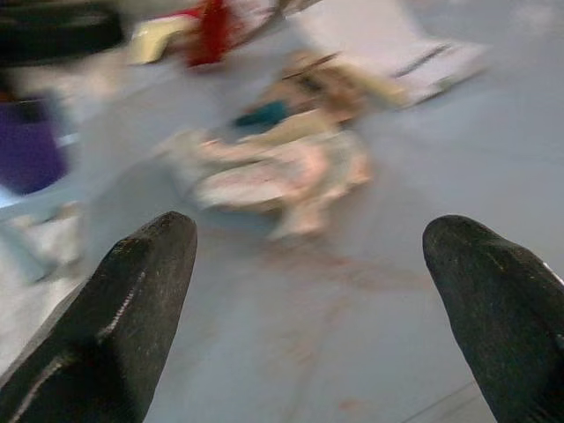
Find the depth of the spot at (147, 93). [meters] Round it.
0.28 m from the camera.

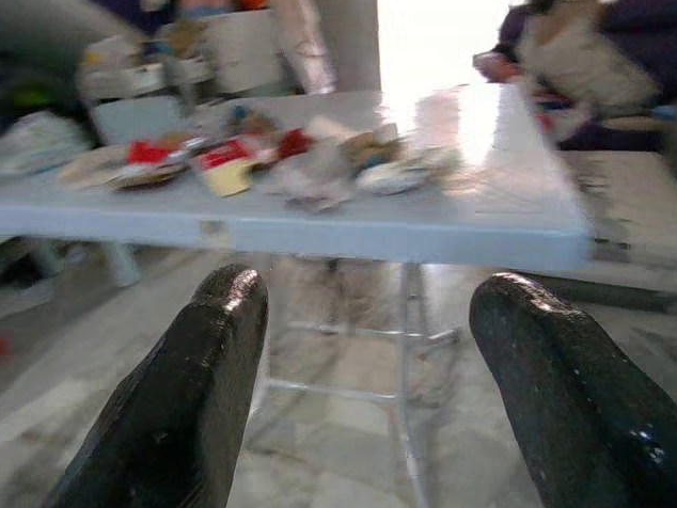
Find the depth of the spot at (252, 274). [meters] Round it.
0.11 m from the camera.

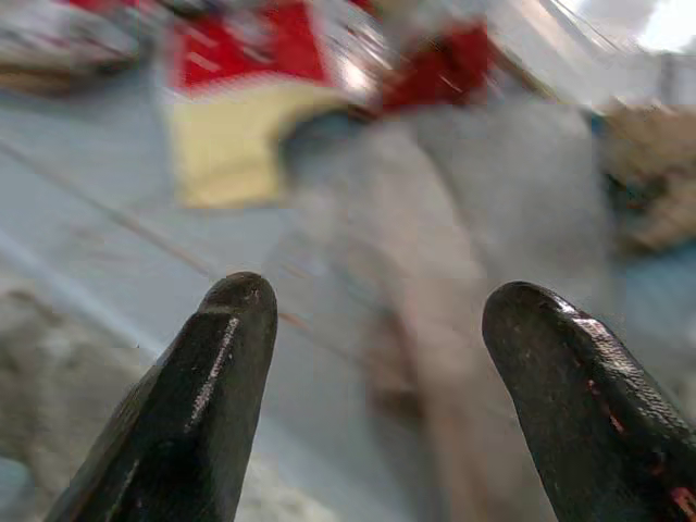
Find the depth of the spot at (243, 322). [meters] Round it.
0.07 m from the camera.

